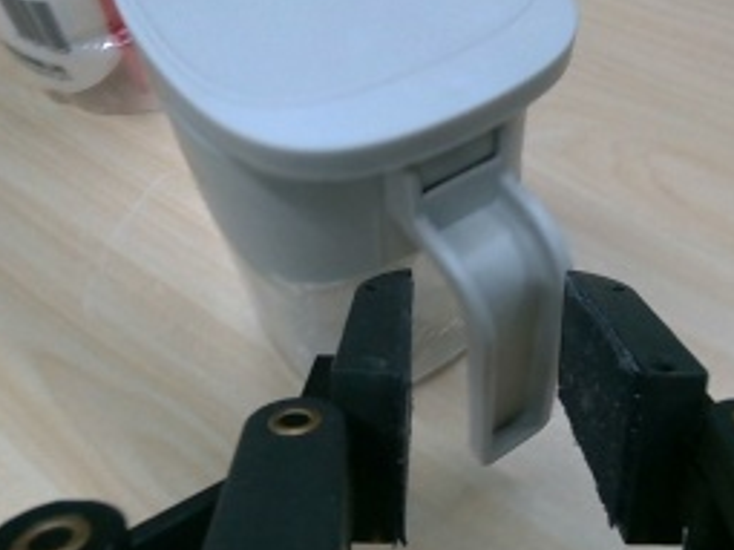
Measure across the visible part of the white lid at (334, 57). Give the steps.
Real span ≈ 7.1 cm
Endpoints: (148, 57), (565, 57)
Apparent span = 565 − 148 = 417 px
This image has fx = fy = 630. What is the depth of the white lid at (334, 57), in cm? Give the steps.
Distance = focal length × real span ÷ apparent span = 630 × 7.1 ÷ 417 = 10.7 cm
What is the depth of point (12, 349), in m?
0.204
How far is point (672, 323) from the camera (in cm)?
20.8
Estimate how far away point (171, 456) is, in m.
0.185
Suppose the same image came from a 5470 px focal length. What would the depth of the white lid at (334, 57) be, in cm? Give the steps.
Distance = focal length × real span ÷ apparent span = 5470 × 7.1 ÷ 417 = 93.1 cm
